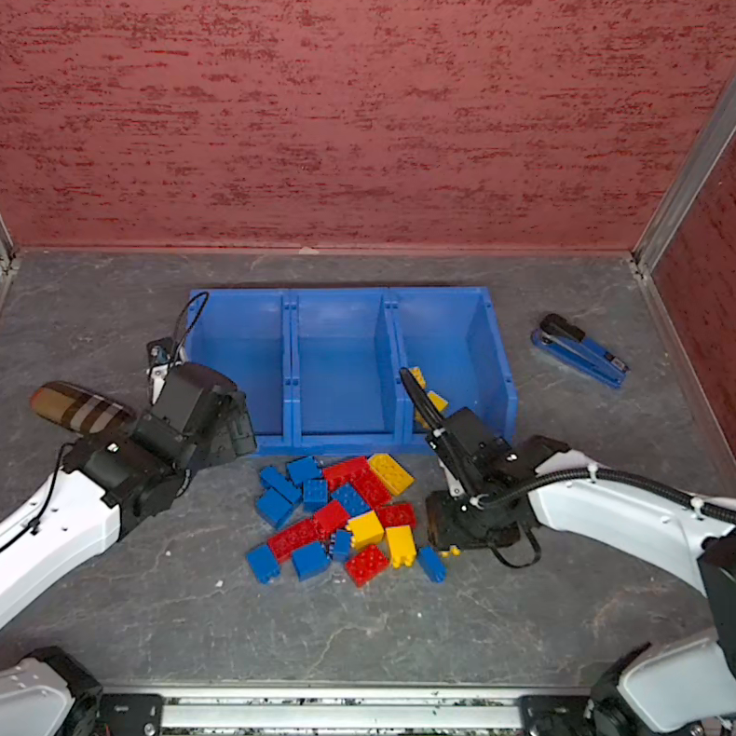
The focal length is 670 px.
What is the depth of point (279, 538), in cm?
88.9
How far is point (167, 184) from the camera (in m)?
1.155
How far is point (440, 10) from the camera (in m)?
0.908
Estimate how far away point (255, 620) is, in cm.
84.0
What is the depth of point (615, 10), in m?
0.912
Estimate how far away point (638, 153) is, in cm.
110.0
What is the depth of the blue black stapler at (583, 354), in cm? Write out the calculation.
Edge pixels: (539, 325), (627, 384)
True size: about 15.9 cm
Size in pixels = sqrt((627 - 539)^2 + (384 - 325)^2) = 106 px
Distance = focal length * true size / size in pixels = 670 * 15.9 / 106 = 100.5 cm
